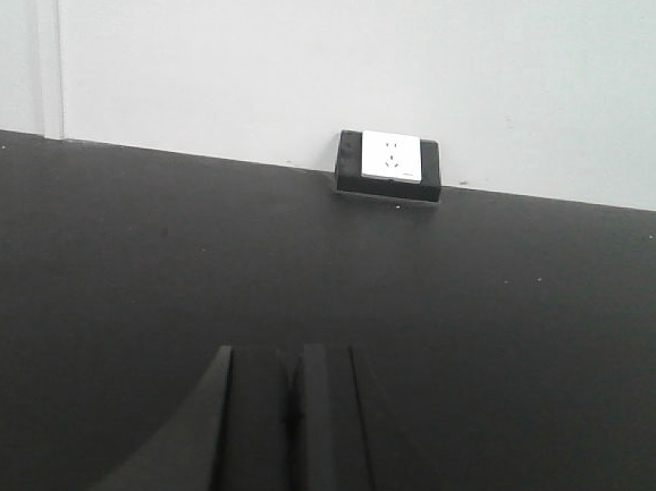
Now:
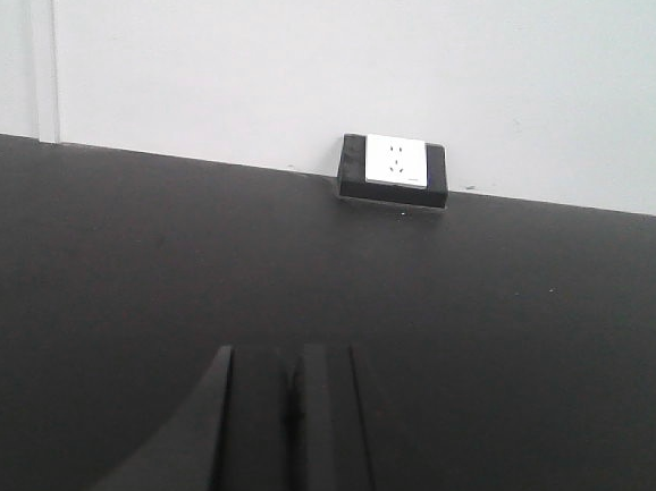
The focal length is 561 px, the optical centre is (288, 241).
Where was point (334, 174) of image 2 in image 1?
[331, 169]
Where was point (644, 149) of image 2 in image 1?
[631, 144]
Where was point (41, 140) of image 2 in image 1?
[46, 136]
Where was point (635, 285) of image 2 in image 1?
[619, 274]
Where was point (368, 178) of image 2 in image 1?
[364, 173]
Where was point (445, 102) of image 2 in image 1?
[439, 100]
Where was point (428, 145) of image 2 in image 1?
[422, 141]
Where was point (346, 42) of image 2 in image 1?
[343, 41]
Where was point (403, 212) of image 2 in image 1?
[398, 206]
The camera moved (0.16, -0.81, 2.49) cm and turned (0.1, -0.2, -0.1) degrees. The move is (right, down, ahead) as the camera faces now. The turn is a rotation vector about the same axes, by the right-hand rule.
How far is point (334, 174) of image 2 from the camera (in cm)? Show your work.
Match in image 1: (331, 169)
Lens distortion: small
Corrected for the turn = (331, 169) rotated by (-0.1, 0.2, 0.1) degrees = (333, 170)
Parallax in y = 170 - 174 = -4 px, too small to triangulate
Depth ≈ 85.8 cm
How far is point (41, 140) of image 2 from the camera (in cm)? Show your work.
Match in image 1: (46, 136)
Lens distortion: small
Corrected for the turn = (46, 136) rotated by (-0.1, 0.2, 0.1) degrees = (49, 137)
Parallax in x = 49 - 41 = 8 px, too small to triangulate
Depth ≈ 84.8 cm
